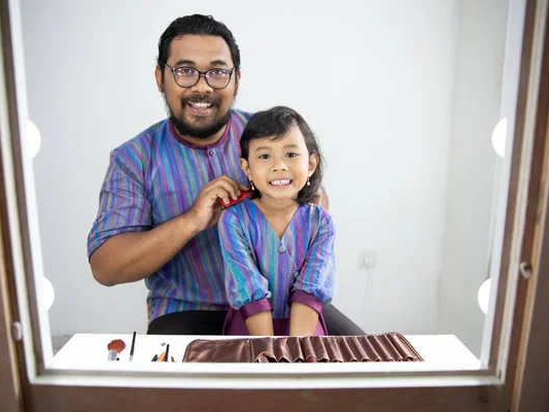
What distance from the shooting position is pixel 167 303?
4.09 ft

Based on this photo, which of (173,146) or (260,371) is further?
(173,146)

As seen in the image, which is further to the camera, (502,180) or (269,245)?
(269,245)

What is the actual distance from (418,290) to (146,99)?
5.15 ft

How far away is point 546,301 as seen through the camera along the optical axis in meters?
0.44

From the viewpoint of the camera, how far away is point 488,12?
1758 mm

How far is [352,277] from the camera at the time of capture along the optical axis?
2012 millimetres

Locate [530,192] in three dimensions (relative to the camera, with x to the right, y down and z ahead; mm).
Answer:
(270, -15, 435)

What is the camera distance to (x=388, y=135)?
6.09ft

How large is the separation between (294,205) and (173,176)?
15.0 inches

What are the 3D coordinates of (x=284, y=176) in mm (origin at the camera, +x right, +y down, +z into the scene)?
(25, -73, 1001)

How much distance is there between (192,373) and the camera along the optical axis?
479 millimetres

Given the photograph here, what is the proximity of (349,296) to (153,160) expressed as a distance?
49.7 inches

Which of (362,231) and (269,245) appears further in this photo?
(362,231)

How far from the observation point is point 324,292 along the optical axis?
3.39 ft

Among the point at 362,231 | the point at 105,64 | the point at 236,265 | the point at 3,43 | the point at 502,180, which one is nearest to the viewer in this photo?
the point at 3,43

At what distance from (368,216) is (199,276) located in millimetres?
990

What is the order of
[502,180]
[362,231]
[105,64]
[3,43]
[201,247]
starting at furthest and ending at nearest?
1. [362,231]
2. [105,64]
3. [201,247]
4. [502,180]
5. [3,43]

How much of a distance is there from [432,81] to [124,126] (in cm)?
136

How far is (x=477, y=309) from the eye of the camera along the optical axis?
6.23 ft

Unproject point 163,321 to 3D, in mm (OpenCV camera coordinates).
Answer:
(-330, 343, 1188)

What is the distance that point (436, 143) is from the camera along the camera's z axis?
1905mm

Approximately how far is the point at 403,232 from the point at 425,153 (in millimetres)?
380
